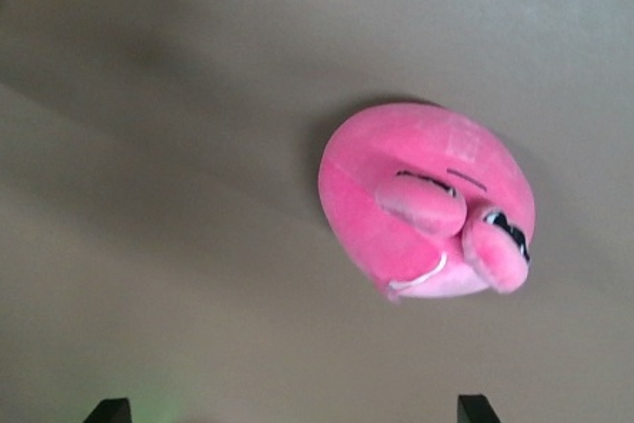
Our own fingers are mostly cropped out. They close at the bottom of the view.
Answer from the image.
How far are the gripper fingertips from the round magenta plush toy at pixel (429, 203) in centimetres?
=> Distance is 20.5 cm.
